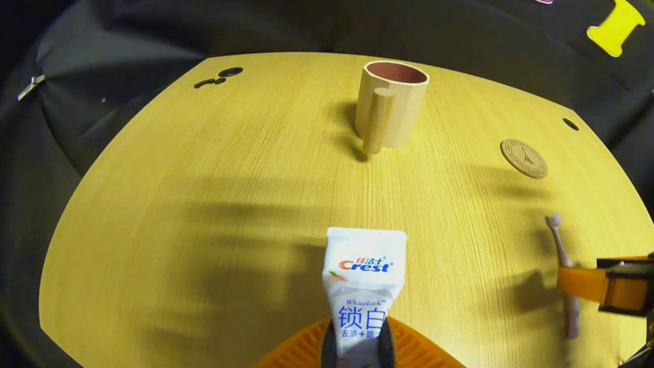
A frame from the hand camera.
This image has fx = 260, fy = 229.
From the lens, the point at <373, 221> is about 9.2 in away.
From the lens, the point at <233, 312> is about 6.9 in away.
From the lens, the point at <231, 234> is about 8.8 in away.
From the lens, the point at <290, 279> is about 7.8 in away.
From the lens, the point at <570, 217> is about 9.3 in away.
